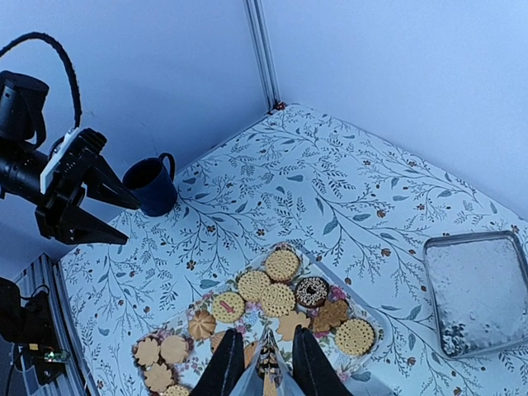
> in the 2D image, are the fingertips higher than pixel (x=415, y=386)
Yes.
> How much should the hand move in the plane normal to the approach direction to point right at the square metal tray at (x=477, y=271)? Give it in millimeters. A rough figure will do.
Right by 312 mm, down by 150 mm.
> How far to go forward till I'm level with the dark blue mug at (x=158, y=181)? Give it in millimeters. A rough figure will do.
About 386 mm.
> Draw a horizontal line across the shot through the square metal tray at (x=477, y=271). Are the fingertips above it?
No.
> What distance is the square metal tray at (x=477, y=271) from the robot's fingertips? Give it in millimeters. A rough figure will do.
About 390 mm.
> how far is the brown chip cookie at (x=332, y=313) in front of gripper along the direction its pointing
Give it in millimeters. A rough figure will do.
About 172 mm.
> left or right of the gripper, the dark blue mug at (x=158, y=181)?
Left.
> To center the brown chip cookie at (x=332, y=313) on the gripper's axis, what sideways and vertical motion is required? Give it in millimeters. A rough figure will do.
Right by 86 mm, down by 188 mm.
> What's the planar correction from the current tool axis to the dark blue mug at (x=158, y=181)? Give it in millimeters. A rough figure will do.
Left by 191 mm, down by 93 mm.
